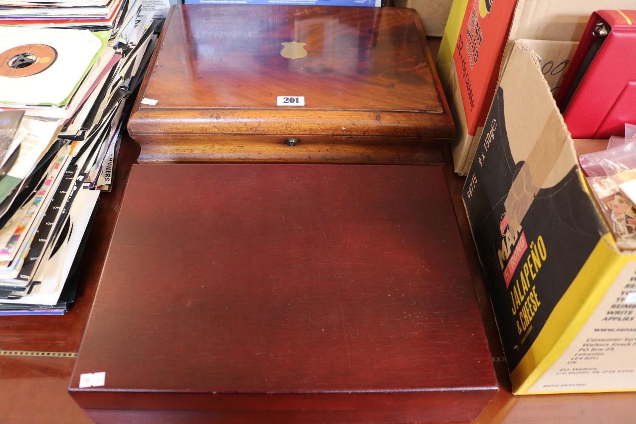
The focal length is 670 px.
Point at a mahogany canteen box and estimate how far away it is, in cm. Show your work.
Position in the image: (291, 88)
Edges: (140, 88), (441, 91)
Size in the image = sqrt((441 - 140)^2 + (91 - 88)^2) = 301 px
Actual size: about 41.0 cm
Distance = focal length * actual size / size in the image = 670 * 41.0 / 301 = 91.3 cm
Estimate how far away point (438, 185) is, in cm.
82.5
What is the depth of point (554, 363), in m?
0.670
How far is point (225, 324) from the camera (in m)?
0.699
